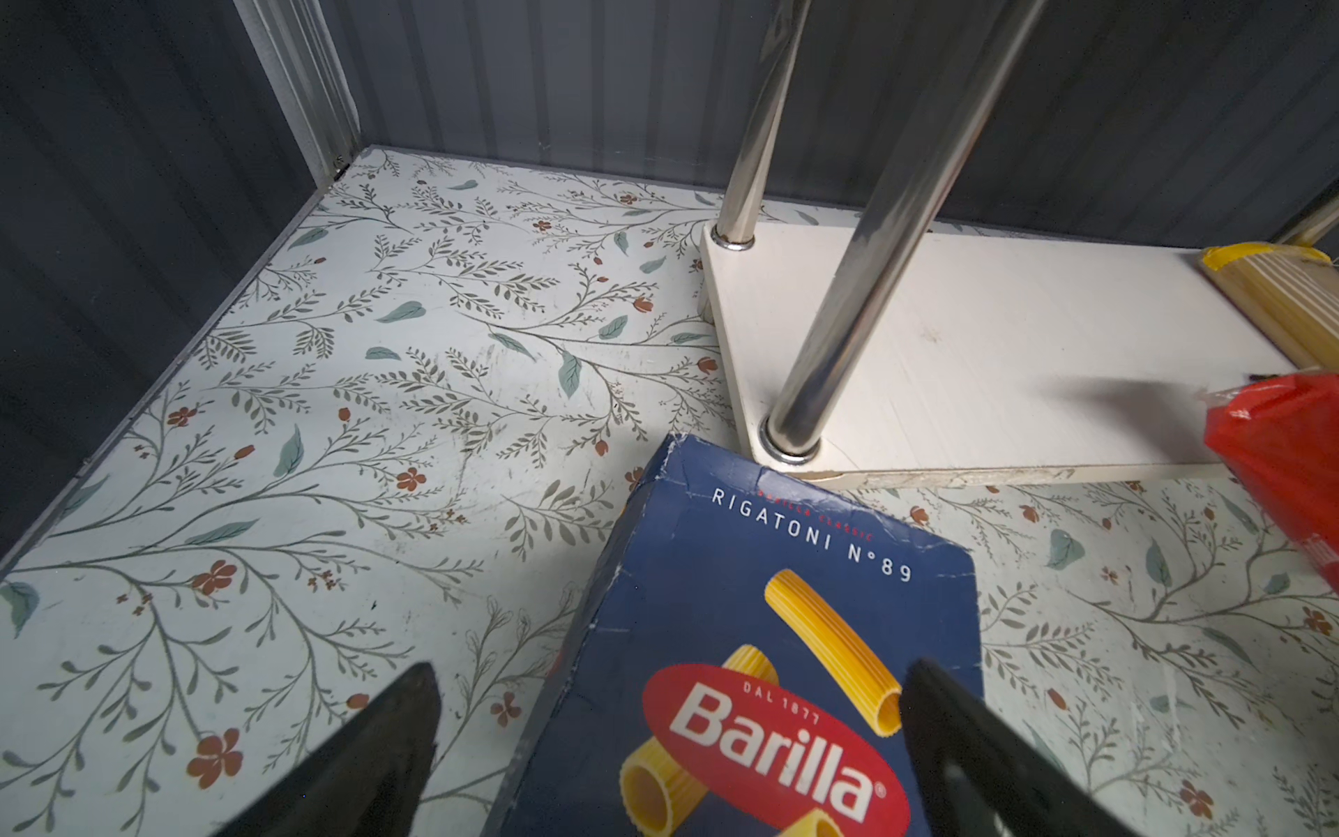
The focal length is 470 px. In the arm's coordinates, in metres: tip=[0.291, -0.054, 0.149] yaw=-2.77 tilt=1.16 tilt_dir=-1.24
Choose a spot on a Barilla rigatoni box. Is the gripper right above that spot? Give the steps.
Barilla rigatoni box: at (718, 716)
Where the gripper would land: (643, 744)
Error right in the image: about 0.024 m
Error up in the image: about 0.008 m
Image right, in the arm's axes = (cos(yaw), sin(yaw)) = (cos(-2.77), sin(-2.77)) = (-0.932, -0.363)
Image up, in the arm's axes = (-sin(yaw), cos(yaw)) = (0.363, -0.932)
Move = error right * image right + error up * image up = 0.024 * (-0.932, -0.363) + 0.008 * (0.363, -0.932) = (-0.019, -0.016) m
Goal = tip + move = (0.291, -0.054) + (-0.019, -0.016) = (0.272, -0.070) m
Distance to move = sqrt((-0.019)^2 + (-0.016)^2) = 0.025 m
Lined up (within 0.02 m)? 0.025 >= 0.02, so no
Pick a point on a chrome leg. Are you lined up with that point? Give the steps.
Chrome leg: at (927, 158)
Where the gripper would land: (643, 744)
Error right in the image: about 0.067 m
Error up in the image: about 0.112 m
Image right, in the arm's axes = (cos(yaw), sin(yaw)) = (cos(-2.77), sin(-2.77)) = (-0.932, -0.363)
Image up, in the arm's axes = (-sin(yaw), cos(yaw)) = (0.363, -0.932)
Move = error right * image right + error up * image up = 0.067 * (-0.932, -0.363) + 0.112 * (0.363, -0.932) = (-0.022, -0.129) m
Goal = tip + move = (0.291, -0.054) + (-0.022, -0.129) = (0.269, -0.183) m
Distance to move = sqrt((-0.022)^2 + (-0.129)^2) = 0.131 m
Lined up (within 0.02 m)? 0.131 >= 0.02, so no
